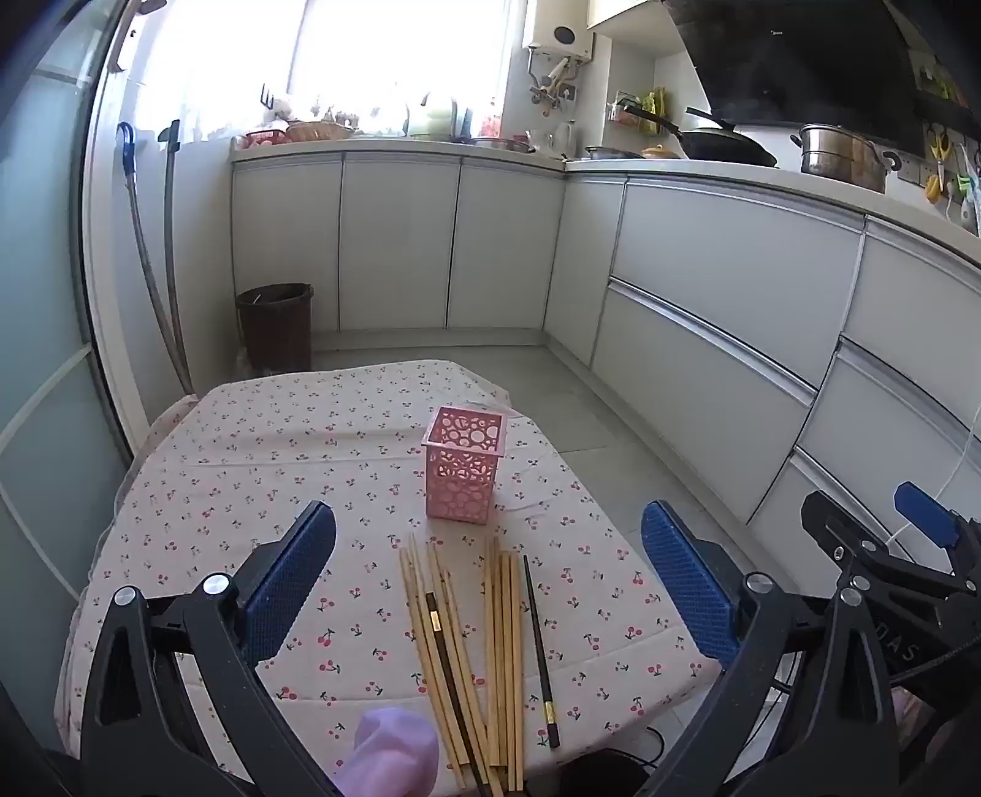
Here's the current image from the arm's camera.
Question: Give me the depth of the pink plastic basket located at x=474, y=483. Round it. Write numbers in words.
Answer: thirty-seven centimetres

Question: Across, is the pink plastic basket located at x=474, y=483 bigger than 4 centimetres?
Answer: yes

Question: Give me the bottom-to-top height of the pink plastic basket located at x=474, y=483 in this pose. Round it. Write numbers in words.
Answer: ten centimetres

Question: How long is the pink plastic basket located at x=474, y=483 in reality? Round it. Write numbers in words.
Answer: twelve centimetres

